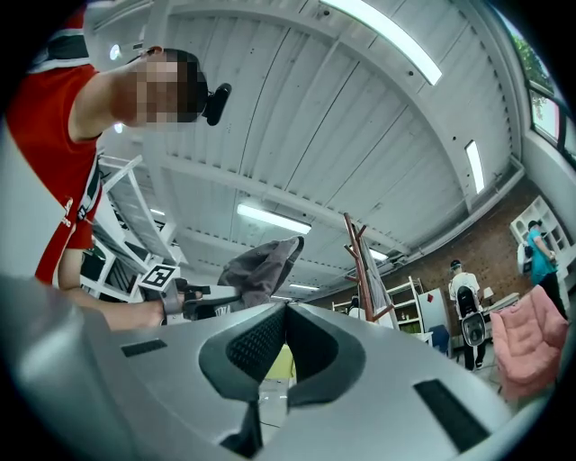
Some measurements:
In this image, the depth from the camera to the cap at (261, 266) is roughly 0.2 m.
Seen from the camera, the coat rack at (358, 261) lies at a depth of 0.6 m.
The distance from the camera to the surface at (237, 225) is 2.7 m.
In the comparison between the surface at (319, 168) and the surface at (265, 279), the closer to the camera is the surface at (265, 279).
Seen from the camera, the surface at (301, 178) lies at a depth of 1.8 m.
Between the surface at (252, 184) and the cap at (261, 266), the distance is 1.8 m.
